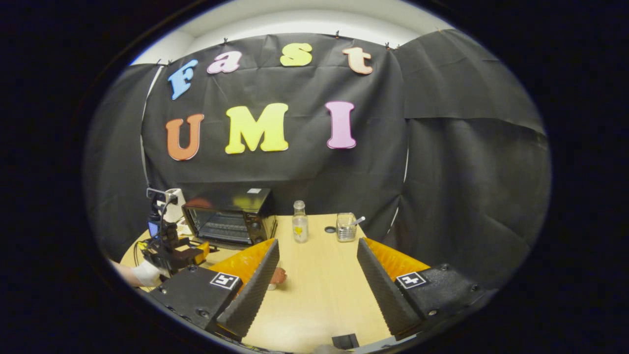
**Is the point at (310, 267) further away from the camera than the wooden table at (319, 295)? Write 1 for yes and 0 for no.**
1

**i need the depth for the point at (215, 217)
(in m)**
0.608 m

**What is the depth value of the point at (294, 226)? (in m)**
0.546 m

**If you measured straight from the point at (360, 211) to the wooden table at (319, 295) with a ruler, what would you get? (in m)**
0.670 m

**Of the point at (286, 298) and the point at (288, 225), which has the smaller depth?**
the point at (286, 298)

**Quick one: depth of the point at (388, 121)? (in m)**
0.790 m

